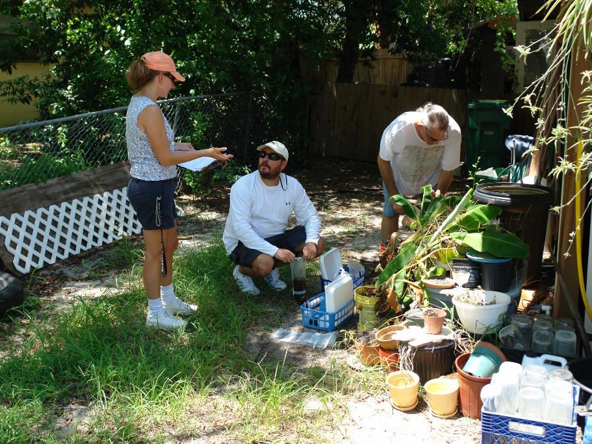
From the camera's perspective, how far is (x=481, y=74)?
38.6ft

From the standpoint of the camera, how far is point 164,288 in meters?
4.57

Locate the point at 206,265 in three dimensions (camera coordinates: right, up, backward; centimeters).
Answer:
(-81, -40, -546)

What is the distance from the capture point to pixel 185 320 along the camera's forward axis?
14.8 ft

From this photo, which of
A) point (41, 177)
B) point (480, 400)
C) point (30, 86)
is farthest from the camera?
point (30, 86)

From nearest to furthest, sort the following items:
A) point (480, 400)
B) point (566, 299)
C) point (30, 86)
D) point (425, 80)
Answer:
1. point (480, 400)
2. point (566, 299)
3. point (30, 86)
4. point (425, 80)

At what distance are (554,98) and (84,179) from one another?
4809mm

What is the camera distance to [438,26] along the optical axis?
43.7ft

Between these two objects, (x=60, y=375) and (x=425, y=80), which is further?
(x=425, y=80)

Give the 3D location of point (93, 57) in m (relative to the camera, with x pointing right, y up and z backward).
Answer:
(-3.07, 2.50, -9.10)

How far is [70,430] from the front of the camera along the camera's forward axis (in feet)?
10.6

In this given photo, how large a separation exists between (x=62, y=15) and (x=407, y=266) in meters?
7.12

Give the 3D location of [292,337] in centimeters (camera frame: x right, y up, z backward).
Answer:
(-3, -83, -434)

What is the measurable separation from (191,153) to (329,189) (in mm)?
5134

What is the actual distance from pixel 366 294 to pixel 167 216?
5.13 ft

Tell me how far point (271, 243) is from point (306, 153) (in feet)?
20.3

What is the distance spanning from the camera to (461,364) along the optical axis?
3.49 metres

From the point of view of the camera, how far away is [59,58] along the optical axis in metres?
9.87

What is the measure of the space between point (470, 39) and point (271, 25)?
217 inches

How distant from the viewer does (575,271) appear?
12.6ft

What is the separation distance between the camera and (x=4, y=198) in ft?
18.9

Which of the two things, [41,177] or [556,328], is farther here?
[41,177]

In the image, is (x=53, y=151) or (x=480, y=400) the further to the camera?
(x=53, y=151)
